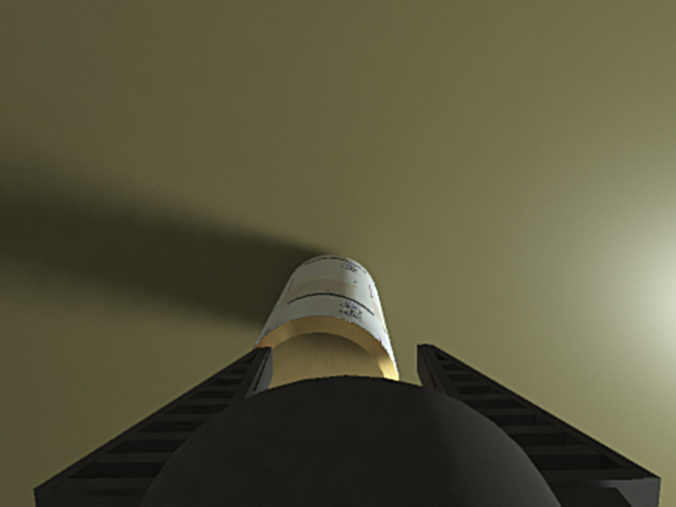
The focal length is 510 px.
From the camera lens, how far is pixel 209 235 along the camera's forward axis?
0.294m

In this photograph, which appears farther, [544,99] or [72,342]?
[72,342]

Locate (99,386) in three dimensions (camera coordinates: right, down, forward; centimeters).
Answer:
(-14.3, 8.0, 30.9)

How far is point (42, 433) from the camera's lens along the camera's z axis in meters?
0.314

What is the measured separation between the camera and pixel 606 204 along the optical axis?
0.287 m

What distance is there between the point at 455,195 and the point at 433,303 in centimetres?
6.4

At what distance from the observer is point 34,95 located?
283mm

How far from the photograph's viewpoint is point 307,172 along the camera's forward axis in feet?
0.941

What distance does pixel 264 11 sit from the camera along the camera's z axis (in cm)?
27.4

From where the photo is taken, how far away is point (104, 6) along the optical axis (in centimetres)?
27.5

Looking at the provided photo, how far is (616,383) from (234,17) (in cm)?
30.1

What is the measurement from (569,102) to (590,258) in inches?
3.47

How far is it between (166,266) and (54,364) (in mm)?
92

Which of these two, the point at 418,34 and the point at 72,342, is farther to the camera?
the point at 72,342

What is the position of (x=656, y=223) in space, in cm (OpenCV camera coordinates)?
(18.0, -1.7, 28.8)

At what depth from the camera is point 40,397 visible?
12.23 inches
